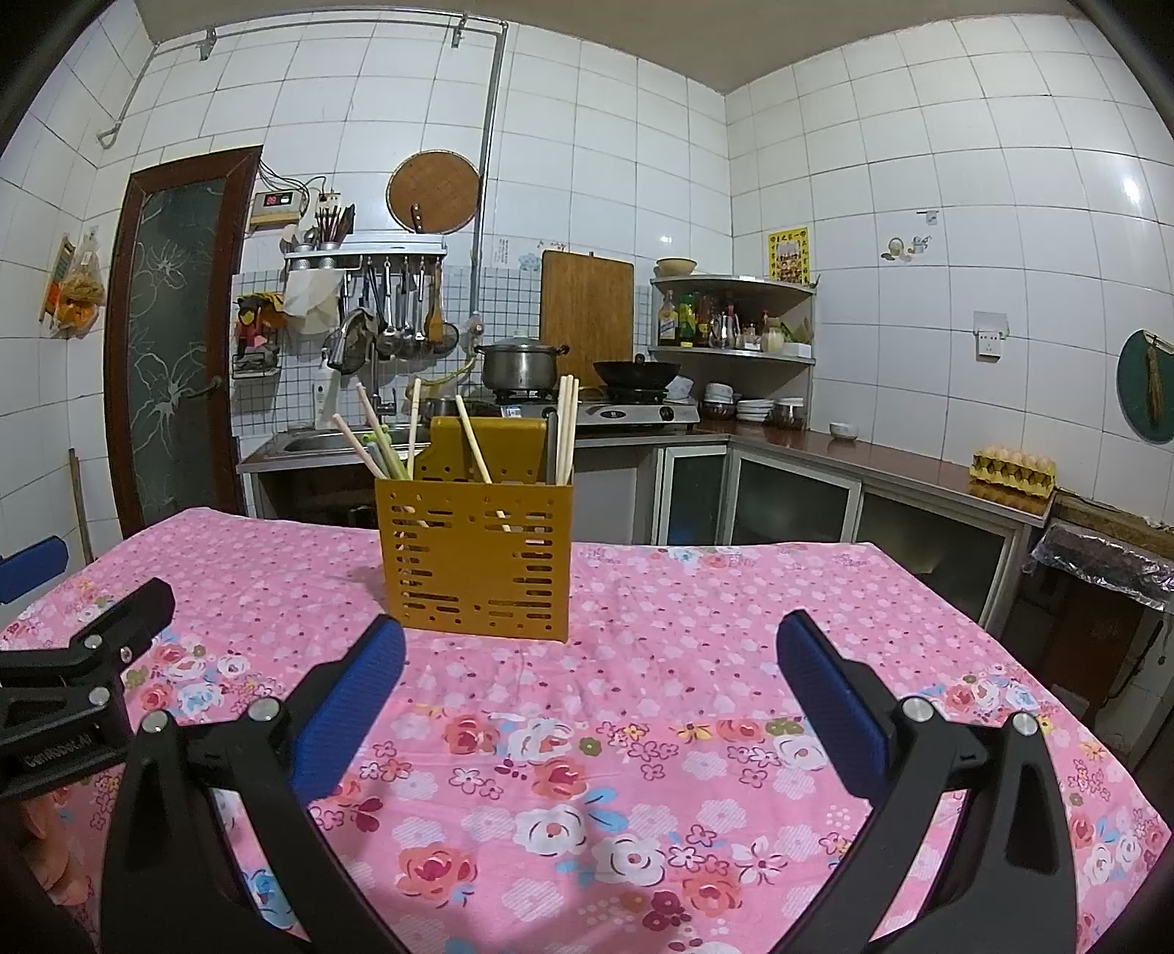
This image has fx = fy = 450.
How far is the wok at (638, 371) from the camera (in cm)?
161.9
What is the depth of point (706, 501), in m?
1.569
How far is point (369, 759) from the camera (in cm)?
20.4
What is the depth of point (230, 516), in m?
0.515
